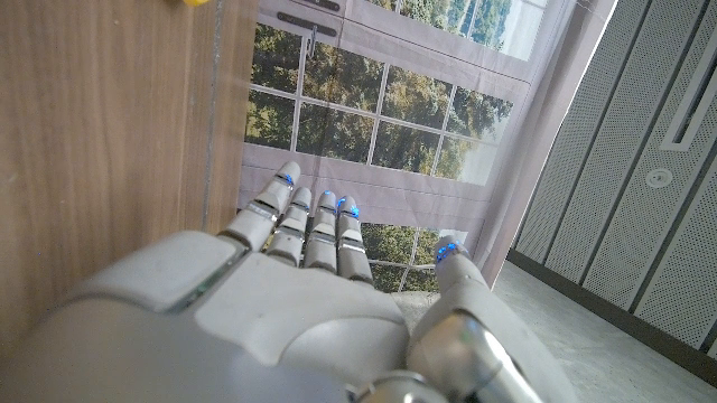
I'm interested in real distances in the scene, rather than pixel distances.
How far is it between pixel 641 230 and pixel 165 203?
61.98 inches

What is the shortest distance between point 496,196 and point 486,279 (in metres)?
0.279

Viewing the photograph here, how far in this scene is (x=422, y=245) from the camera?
2.585ft

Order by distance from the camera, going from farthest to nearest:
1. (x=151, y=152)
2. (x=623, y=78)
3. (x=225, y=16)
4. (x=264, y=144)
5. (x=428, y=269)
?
(x=623, y=78)
(x=428, y=269)
(x=264, y=144)
(x=225, y=16)
(x=151, y=152)

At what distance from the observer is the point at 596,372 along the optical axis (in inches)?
29.34

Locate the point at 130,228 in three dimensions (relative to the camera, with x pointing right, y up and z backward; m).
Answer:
(-0.170, -0.012, -0.183)

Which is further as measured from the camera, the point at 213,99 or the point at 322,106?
the point at 322,106

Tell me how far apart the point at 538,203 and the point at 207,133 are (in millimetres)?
1651

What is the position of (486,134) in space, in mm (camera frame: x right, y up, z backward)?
(359, 203, -727)

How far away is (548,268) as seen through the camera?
4.430 feet

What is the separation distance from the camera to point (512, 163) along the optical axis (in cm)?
77.5

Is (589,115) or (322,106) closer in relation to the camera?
(322,106)

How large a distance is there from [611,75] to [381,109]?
1.329 meters

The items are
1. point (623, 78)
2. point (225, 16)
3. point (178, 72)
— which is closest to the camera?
point (178, 72)

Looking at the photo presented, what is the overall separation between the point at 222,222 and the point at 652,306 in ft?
5.024

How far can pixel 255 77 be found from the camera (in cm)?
54.3

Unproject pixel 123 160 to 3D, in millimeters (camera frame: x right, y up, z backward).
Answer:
(-157, 30, -165)

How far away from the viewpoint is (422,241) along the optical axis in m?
0.783

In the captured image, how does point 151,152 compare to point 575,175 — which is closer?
point 151,152

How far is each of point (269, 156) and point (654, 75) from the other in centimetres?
159.5

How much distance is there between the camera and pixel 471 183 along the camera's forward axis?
0.766m

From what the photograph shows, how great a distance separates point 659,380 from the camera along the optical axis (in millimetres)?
785

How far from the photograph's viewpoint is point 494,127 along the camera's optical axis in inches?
28.51
